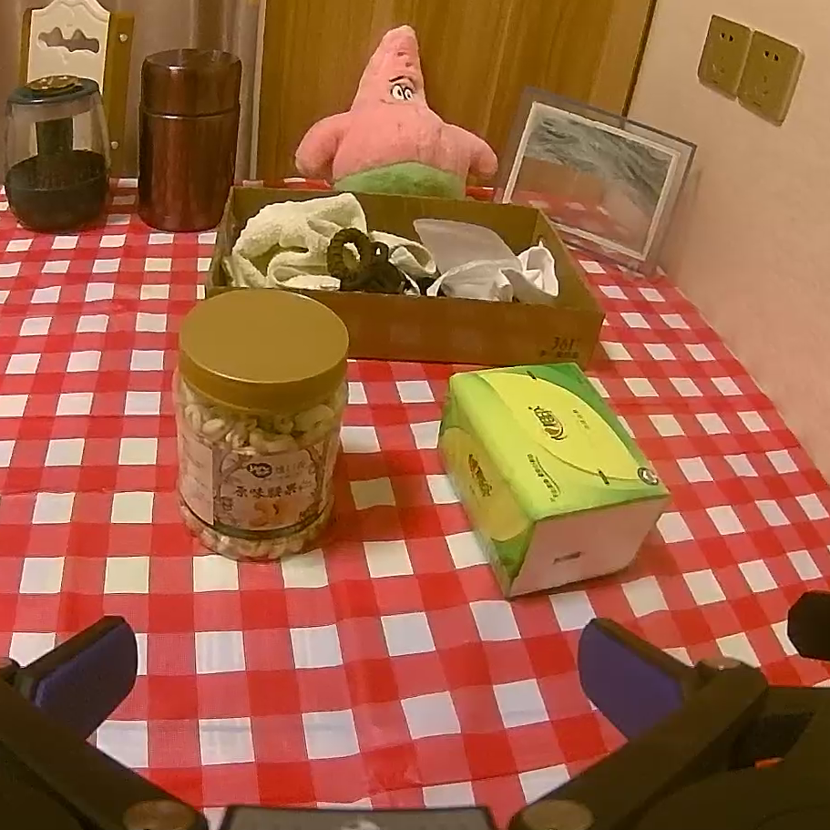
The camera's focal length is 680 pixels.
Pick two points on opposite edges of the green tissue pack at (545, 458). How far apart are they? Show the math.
Actual size ~ 15.1 cm
Edge pixels: (502, 368), (602, 576)
Apparent size = sqrt((602 - 502)**2 + (576 - 368)**2) = 231 px
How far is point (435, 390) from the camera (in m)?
0.553
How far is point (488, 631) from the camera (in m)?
0.392
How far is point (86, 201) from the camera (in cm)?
68.3
